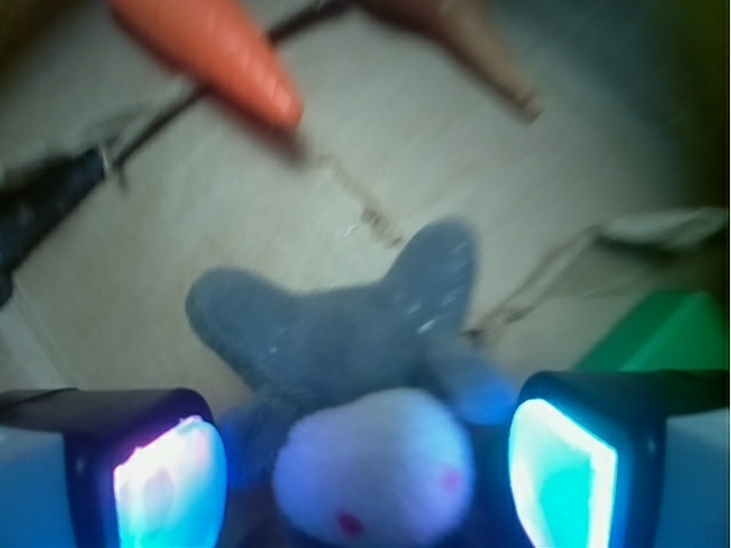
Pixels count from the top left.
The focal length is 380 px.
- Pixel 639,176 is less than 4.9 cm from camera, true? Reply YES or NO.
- NO
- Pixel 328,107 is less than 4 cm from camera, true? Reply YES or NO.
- NO
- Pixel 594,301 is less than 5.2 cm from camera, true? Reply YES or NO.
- NO
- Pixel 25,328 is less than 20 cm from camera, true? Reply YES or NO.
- YES
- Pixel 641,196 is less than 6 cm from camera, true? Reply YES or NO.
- NO
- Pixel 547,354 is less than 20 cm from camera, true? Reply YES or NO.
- YES
